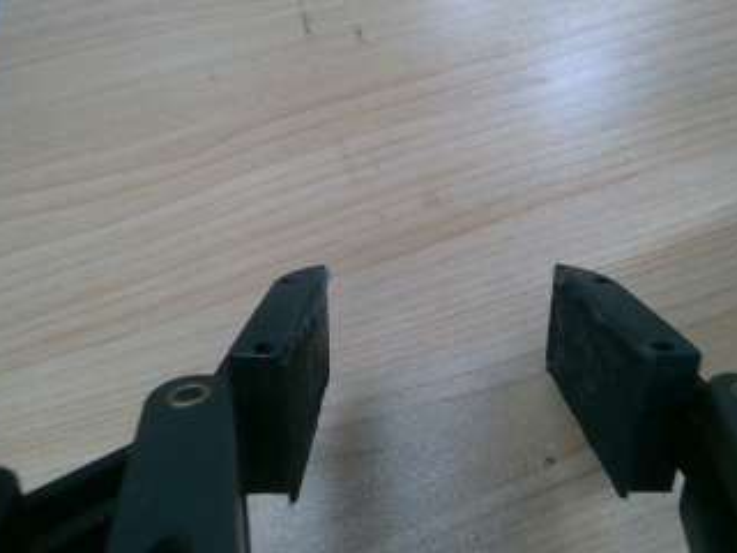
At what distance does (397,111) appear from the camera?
0.183 m

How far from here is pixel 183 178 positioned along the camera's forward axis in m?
0.179

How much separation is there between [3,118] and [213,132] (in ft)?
0.320

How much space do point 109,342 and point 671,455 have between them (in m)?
0.139

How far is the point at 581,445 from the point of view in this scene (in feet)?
0.362

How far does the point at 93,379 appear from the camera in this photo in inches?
5.46

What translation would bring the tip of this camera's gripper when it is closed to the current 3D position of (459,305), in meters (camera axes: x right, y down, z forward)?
(0.010, 0.000, 0.022)

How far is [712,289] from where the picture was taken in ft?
0.415

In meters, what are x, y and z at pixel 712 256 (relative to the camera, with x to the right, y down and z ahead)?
(0.094, -0.005, 0.132)

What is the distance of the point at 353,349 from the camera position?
0.434 ft

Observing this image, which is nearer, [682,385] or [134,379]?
[682,385]

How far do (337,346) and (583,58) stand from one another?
14.6 cm

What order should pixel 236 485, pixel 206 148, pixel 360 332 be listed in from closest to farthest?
pixel 236 485 < pixel 360 332 < pixel 206 148

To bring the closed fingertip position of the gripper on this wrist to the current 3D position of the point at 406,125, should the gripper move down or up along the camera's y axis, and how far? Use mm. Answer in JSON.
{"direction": "up", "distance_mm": 61}

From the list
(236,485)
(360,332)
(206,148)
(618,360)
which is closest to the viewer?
(236,485)

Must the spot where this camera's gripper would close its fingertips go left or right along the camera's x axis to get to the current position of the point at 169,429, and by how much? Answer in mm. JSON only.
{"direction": "left", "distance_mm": 39}

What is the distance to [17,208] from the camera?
0.597ft

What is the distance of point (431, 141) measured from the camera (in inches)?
6.77

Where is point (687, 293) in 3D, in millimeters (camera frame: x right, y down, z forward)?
(84, 5, 127)

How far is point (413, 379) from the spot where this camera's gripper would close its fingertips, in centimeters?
2.2

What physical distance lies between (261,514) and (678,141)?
164mm

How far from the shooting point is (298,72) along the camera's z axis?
205 mm

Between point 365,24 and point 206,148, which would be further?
point 365,24

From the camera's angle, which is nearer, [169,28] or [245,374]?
[245,374]

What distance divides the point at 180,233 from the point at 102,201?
3.7cm

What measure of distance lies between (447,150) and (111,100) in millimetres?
144

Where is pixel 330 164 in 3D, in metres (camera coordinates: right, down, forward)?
(-0.013, -0.038, 0.172)
